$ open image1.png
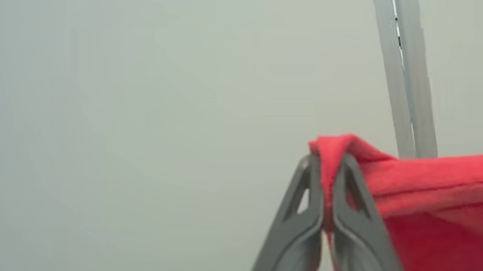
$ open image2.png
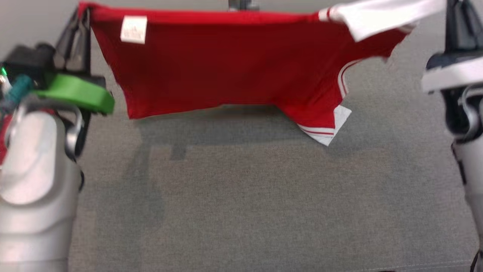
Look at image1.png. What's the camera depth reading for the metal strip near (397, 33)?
58.6 centimeters.
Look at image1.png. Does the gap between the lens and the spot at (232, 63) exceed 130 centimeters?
No.
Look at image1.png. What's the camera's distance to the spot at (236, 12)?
60.2 centimeters.
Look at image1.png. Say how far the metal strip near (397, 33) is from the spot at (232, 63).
27.5 centimeters.
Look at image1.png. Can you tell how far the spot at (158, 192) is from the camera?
65.4 centimeters.
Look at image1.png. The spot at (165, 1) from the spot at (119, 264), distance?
44.3 centimeters.
